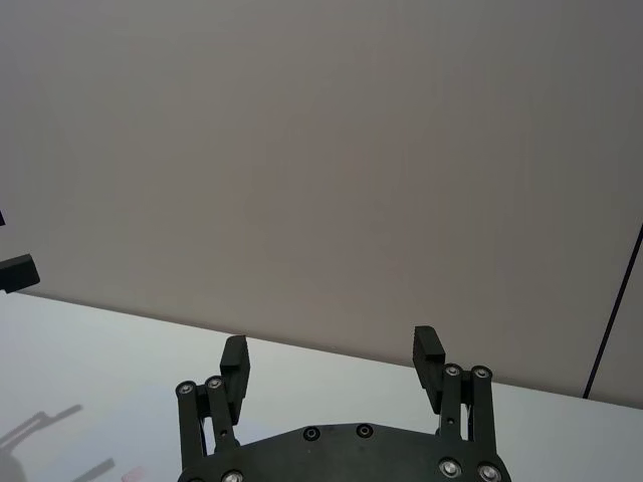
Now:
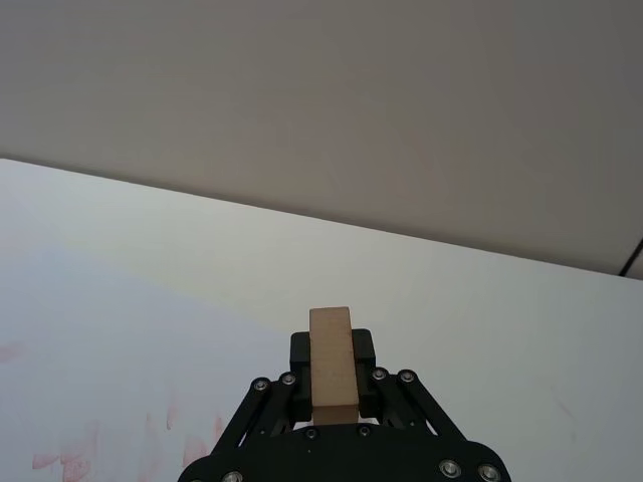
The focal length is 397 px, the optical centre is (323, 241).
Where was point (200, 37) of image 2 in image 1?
[255, 228]
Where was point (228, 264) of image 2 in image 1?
[275, 395]
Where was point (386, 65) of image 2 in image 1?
[385, 249]
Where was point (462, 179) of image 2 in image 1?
[445, 323]
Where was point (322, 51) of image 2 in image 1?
[341, 239]
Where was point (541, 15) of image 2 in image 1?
[483, 224]
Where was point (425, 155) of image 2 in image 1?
[416, 306]
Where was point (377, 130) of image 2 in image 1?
[380, 288]
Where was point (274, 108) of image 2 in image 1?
[305, 273]
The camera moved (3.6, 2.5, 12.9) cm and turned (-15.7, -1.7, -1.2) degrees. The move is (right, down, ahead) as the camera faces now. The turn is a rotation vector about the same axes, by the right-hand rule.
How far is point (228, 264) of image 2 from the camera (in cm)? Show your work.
Match in image 1: (275, 395)
Lens distortion: small
Corrected for the turn = (275, 395) rotated by (15.7, 1.7, 1.2) degrees = (288, 278)
Shift in x = 288 - 228 = 60 px
Pixels from centre = 288 - 323 = -35 px
Depth = (focal length * move right - pixels from centre * move ahead) / shift = (397 * 3.6 - (-35) * 12.9) / 60 = (1429.2 - (-451.5)) / 60 = 1880.7 / 60 = 31.3 cm
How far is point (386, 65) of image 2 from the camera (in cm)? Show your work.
Match in image 1: (385, 249)
Lens distortion: small
Corrected for the turn = (385, 249) rotated by (15.7, 1.7, 1.2) degrees = (400, 139)
Shift in y = 139 - 65 = 74 px
Pixels from centre = 139 - 241 = -102 px
Depth = (focal length * move down - pixels from centre * move ahead) / shift = (397 * 2.5 - (-102) * 12.9) / 74 = (992.5 - (-1315.8)) / 74 = 2308.3 / 74 = 31.2 cm
